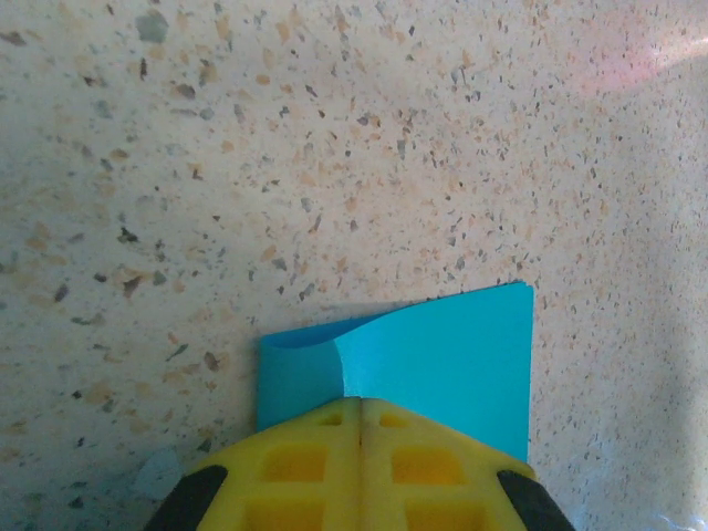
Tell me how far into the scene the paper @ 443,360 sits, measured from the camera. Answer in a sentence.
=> It's about 4.3 inches away.
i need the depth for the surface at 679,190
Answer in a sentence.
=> The camera is 8.9 inches from the surface at 679,190.
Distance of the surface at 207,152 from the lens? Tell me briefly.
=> Maybe 2.8 inches.
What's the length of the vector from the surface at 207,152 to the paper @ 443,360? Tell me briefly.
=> Roughly 2.9 inches in a straight line.
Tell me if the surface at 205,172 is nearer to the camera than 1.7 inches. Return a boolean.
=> false
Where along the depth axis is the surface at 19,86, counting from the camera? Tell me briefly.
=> Around 2.2 inches.
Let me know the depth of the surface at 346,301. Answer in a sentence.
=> That's 3.6 inches.
